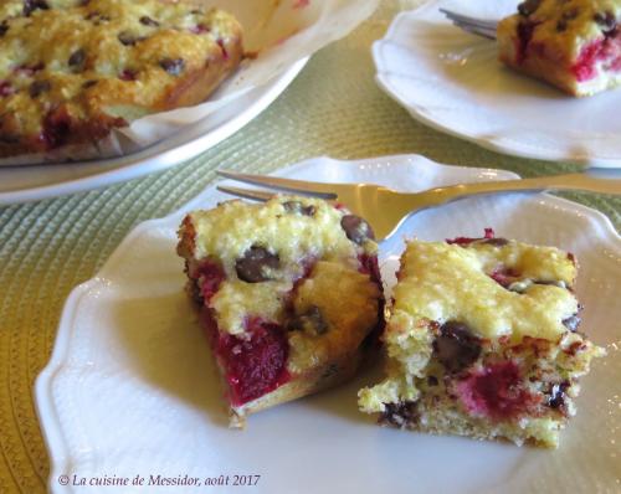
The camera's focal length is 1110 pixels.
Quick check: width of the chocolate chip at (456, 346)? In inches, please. About 0.5 inches, judging by the image.
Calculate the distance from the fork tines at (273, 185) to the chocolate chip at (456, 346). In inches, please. About 4.0 inches.
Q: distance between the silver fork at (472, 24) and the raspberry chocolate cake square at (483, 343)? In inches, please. About 8.5 inches, straight-line.
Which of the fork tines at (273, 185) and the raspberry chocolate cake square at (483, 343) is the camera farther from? The fork tines, by depth.
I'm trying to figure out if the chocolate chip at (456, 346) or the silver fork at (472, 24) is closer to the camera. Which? The chocolate chip is nearer.
